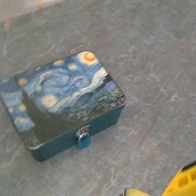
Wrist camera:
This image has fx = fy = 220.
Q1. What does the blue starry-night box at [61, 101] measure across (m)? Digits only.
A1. 0.17

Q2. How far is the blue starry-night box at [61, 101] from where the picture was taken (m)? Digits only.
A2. 0.35

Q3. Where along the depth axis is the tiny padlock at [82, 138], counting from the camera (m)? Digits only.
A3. 0.37

